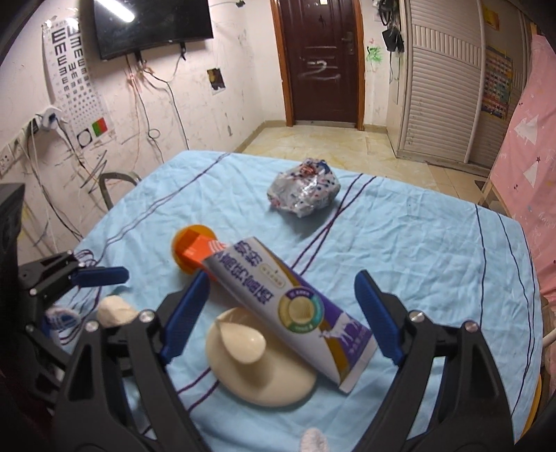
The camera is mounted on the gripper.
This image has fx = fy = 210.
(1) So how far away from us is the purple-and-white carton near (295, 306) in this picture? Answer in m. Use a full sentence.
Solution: Measured from the camera, the purple-and-white carton near (295, 306) is 0.110 meters away.
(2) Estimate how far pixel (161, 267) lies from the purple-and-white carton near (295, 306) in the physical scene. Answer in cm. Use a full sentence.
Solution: Measured in 3D, the distance from the purple-and-white carton near (295, 306) to pixel (161, 267) is 14.2 centimeters.
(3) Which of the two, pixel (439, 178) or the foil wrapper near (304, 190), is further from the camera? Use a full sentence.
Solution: For pixel (439, 178) versus the foil wrapper near (304, 190), the deeper object is pixel (439, 178).
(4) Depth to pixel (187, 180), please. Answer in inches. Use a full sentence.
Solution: From the viewpoint of this photo, pixel (187, 180) is 11.3 inches away.
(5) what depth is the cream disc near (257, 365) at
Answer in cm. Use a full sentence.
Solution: Relative to the camera, the cream disc near (257, 365) sits at a depth of 10.0 centimeters.
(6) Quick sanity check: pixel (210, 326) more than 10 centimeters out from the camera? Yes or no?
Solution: Yes
